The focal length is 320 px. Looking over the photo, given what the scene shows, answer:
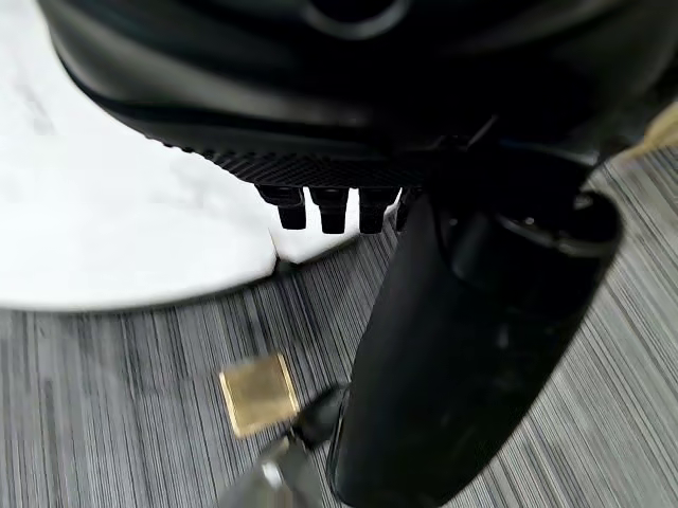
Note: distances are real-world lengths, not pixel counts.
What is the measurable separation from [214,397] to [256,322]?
6.19 inches

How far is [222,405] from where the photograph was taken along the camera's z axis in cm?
60.9

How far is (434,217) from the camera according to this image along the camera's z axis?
5.0cm

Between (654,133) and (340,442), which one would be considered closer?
(340,442)

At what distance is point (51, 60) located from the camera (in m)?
0.348

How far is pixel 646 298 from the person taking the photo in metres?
0.692

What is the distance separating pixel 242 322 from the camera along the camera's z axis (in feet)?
2.179

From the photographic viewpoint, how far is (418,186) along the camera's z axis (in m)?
0.073

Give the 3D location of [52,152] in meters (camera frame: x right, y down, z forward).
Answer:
(-0.291, -0.112, 0.306)

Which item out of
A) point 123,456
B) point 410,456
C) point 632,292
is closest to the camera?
point 410,456

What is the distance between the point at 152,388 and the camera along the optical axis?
0.615 metres

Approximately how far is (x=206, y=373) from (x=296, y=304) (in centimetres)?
21.5

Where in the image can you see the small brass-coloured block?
(259, 394)

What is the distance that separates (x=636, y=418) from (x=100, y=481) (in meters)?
0.987

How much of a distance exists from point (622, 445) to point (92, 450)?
0.967m

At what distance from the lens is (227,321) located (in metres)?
0.664

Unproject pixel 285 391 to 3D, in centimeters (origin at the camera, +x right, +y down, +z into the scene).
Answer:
(-13.4, 23.6, 62.0)

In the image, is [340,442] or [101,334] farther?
[101,334]
